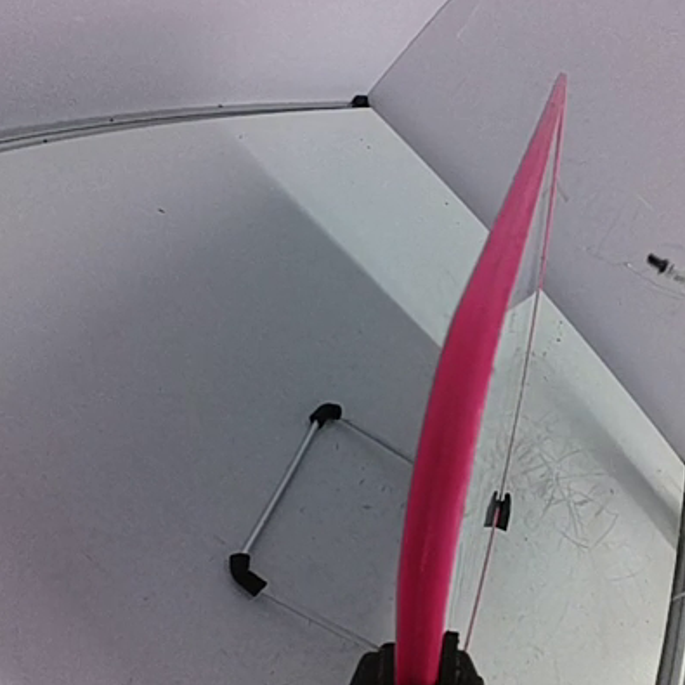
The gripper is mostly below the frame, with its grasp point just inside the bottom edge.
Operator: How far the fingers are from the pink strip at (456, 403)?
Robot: 0.055 metres
